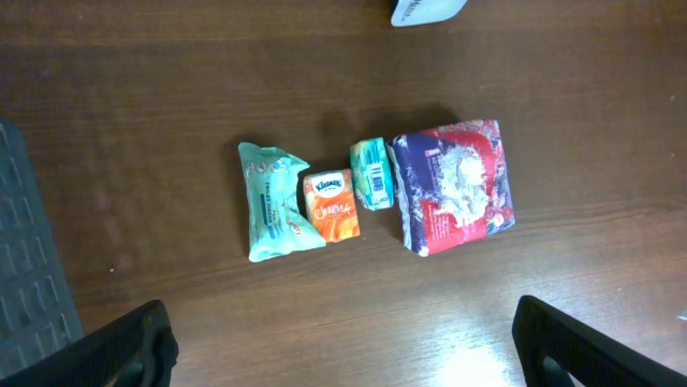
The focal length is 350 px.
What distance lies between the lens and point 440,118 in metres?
0.434

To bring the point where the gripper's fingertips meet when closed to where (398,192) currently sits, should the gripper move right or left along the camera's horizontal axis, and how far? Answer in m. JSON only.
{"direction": "right", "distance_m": 0.061}

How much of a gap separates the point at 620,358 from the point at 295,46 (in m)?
0.402

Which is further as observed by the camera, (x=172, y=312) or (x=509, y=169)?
(x=509, y=169)

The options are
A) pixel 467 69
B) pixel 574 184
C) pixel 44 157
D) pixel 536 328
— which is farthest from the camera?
pixel 574 184

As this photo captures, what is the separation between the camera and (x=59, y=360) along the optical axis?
2.47 inches

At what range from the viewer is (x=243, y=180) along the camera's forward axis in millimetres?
387

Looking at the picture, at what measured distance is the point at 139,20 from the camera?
1.186 ft

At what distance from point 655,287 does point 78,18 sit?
815 mm

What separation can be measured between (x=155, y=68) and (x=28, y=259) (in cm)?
21.3

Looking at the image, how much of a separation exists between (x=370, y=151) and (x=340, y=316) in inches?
7.85

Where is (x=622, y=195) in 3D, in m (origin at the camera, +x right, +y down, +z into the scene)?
(0.399, 0.001, 0.496)

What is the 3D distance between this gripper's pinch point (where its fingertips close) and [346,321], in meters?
0.342

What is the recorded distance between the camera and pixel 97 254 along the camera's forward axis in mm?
358

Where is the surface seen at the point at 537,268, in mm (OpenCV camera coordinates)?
(261, 100, 469)

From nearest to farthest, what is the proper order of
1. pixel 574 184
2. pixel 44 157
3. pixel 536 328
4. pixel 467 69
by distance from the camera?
pixel 536 328
pixel 44 157
pixel 467 69
pixel 574 184

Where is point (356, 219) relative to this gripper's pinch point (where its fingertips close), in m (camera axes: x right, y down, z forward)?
(0.014, -0.005, 0.292)

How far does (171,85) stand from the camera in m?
0.369

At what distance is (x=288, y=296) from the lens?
401 mm

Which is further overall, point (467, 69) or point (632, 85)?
point (632, 85)

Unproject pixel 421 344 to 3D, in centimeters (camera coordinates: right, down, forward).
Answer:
(9.6, 18.9, 43.7)

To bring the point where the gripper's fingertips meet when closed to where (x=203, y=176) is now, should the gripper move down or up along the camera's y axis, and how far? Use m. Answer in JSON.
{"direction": "up", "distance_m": 0.052}

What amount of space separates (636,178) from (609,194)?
0.052 m

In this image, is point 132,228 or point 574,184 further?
point 574,184

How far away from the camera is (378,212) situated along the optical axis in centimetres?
42.0

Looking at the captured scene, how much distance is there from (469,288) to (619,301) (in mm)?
246

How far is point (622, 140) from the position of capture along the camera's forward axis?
0.493 meters
